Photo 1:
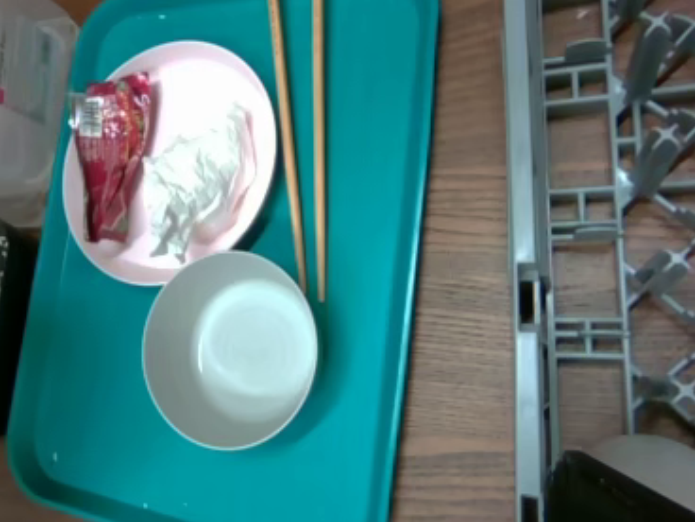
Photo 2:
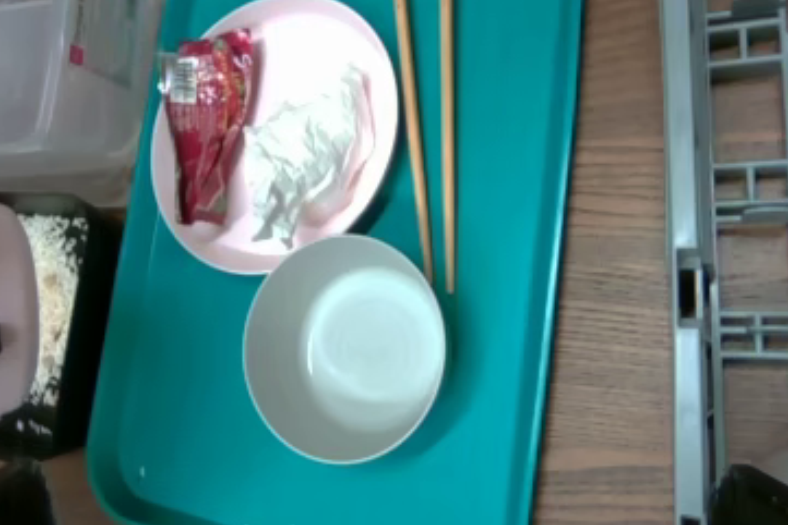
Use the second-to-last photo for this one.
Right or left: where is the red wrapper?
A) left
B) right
A
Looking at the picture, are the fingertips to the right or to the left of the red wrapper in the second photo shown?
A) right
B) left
A
